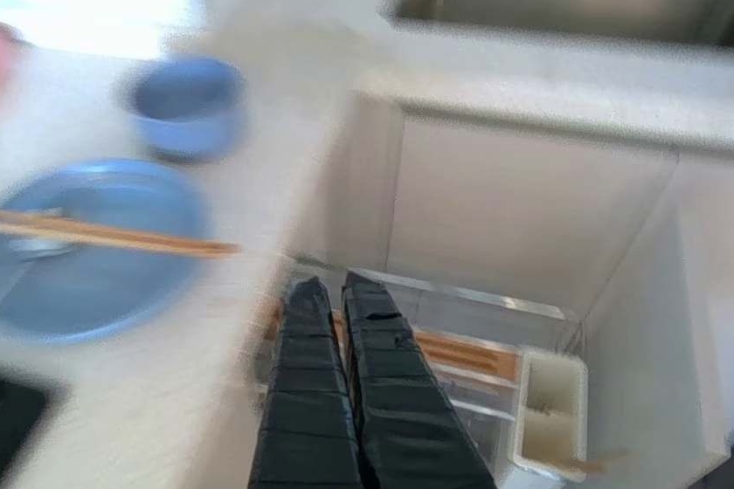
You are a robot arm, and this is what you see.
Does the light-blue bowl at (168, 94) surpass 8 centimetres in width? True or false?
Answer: True
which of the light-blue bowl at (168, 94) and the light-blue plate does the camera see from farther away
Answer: The light-blue bowl
